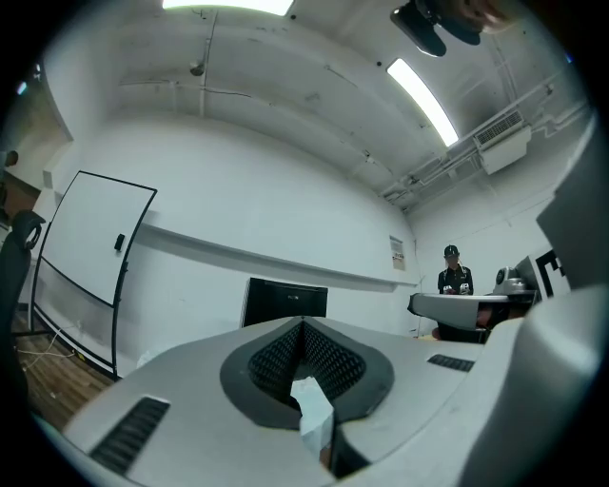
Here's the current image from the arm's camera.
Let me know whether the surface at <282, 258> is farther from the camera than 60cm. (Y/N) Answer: Y
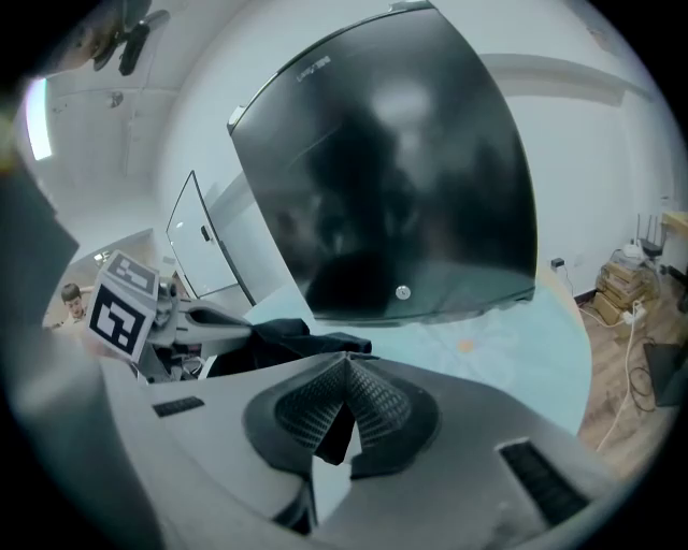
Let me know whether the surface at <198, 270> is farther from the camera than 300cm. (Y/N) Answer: N
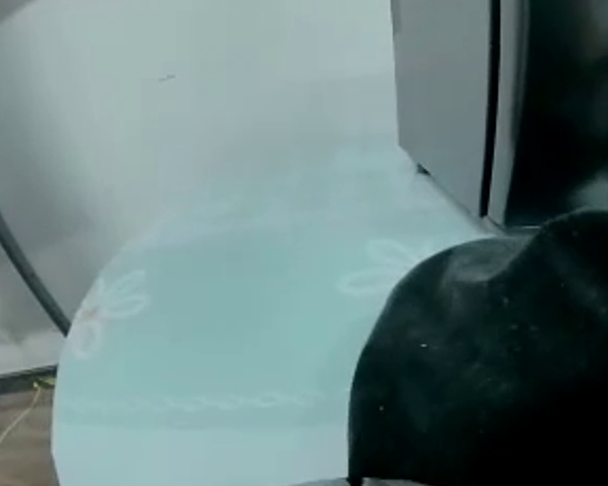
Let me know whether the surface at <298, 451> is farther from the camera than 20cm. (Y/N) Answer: N
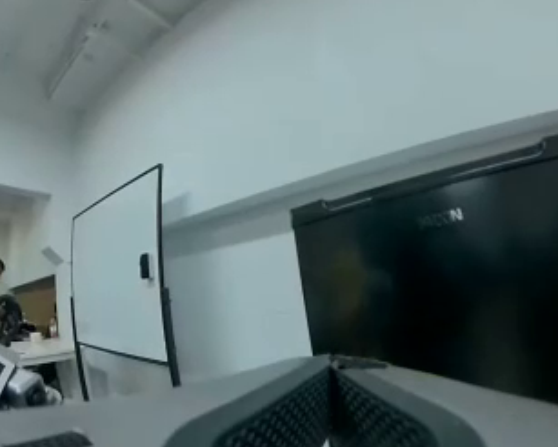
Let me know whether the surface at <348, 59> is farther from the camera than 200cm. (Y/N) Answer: N
